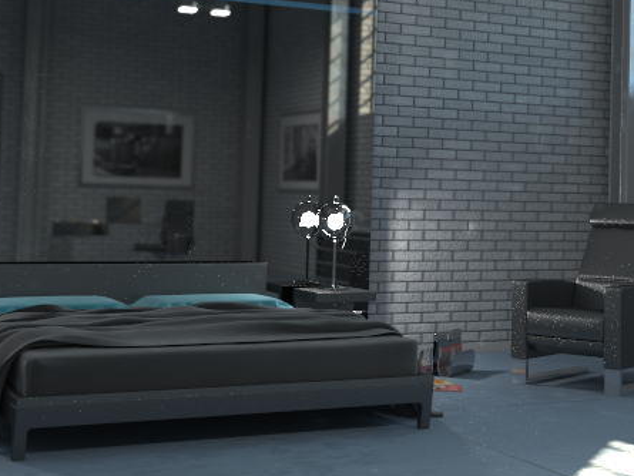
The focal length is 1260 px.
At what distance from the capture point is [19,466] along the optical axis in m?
5.34

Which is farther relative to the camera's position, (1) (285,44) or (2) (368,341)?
(1) (285,44)

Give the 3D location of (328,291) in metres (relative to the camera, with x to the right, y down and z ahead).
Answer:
(0.08, 0.33, 8.02)

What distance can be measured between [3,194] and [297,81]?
6.41 ft

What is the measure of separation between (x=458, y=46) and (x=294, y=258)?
1.97 m

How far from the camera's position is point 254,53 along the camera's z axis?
8.19m

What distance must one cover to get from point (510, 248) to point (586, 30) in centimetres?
177

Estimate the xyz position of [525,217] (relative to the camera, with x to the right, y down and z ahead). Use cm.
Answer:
(152, -15, 920)

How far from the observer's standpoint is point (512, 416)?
21.3 feet

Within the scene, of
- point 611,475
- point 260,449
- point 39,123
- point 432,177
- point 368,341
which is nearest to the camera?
point 611,475

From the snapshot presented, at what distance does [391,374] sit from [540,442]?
0.78 metres

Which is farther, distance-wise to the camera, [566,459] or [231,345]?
[231,345]

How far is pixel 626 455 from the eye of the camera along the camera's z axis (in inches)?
218

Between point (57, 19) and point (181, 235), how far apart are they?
4.97 ft

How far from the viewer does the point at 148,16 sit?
7.92 meters

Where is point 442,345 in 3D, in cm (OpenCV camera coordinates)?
(78, 67, 793)

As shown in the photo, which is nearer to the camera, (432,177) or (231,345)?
(231,345)

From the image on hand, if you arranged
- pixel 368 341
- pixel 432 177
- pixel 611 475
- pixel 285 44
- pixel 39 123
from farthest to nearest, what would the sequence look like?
pixel 432 177, pixel 285 44, pixel 39 123, pixel 368 341, pixel 611 475

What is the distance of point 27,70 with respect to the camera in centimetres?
767

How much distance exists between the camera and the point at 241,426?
6.21 meters

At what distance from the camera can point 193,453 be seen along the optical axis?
18.3 ft

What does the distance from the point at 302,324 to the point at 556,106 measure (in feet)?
12.5

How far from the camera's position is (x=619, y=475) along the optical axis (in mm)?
5157
